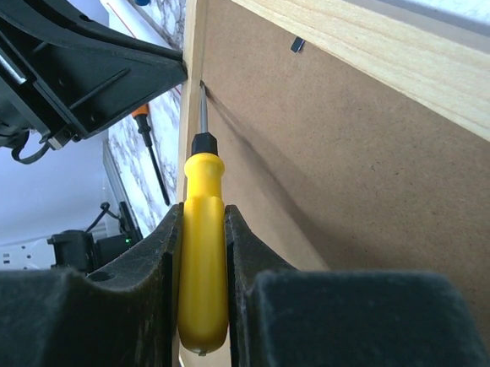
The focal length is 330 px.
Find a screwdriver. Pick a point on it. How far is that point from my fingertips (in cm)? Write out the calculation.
Where the fingertips would meet: at (209, 210), depth: about 14.9 cm
Screwdriver: at (204, 322), depth: about 9.4 cm
Ahead = object depth - fingertip depth = 9.4 - 14.9 = -5.5 cm
Right of the fingertips: about 0.1 cm
Down from the fingertips: about 2.5 cm
Distance = sqrt(ahead^2 + right^2 + down^2) = sqrt((-5.5)^2 + 0.1^2 + 2.5^2) = 6.0 cm
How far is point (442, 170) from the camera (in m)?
0.086
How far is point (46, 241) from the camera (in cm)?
53.3
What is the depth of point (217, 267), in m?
0.107
